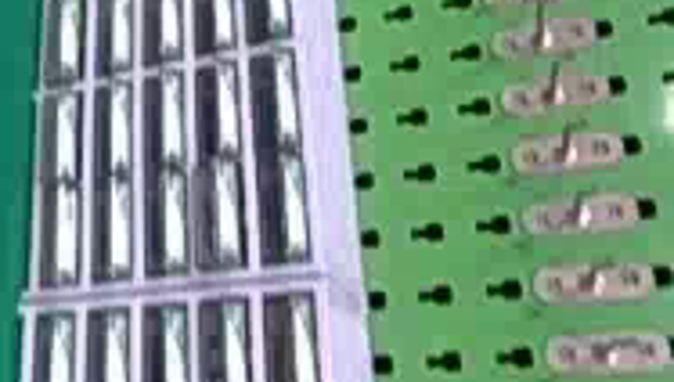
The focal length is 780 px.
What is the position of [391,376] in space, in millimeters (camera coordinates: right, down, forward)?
(37, 140, 620)

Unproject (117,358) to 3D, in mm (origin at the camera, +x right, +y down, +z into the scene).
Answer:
(-144, 111, 502)

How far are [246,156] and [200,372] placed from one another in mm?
144

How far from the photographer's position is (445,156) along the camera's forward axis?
661mm

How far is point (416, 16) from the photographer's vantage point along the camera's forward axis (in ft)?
2.297

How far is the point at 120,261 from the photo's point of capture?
20.60 inches

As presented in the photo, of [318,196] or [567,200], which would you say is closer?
[318,196]

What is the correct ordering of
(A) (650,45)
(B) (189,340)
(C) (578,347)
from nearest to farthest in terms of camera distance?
1. (B) (189,340)
2. (C) (578,347)
3. (A) (650,45)

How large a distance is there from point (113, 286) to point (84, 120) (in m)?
0.132

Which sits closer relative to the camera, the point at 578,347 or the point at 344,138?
the point at 578,347

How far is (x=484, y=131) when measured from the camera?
2.166 feet

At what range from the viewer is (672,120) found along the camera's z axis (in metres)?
0.634

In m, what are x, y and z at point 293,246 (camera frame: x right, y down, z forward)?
(-0.029, 0.035, 0.502)

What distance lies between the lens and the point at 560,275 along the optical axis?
618mm

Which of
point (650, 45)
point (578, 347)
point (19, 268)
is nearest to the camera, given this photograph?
point (19, 268)

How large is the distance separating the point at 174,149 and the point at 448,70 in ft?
0.853

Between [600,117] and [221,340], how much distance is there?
345mm

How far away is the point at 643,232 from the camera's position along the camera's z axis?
617mm

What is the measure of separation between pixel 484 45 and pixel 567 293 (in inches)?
8.30

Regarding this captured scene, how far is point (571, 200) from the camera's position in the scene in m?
0.632

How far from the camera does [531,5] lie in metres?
0.682

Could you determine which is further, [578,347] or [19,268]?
[578,347]

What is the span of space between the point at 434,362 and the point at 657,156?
0.224 metres
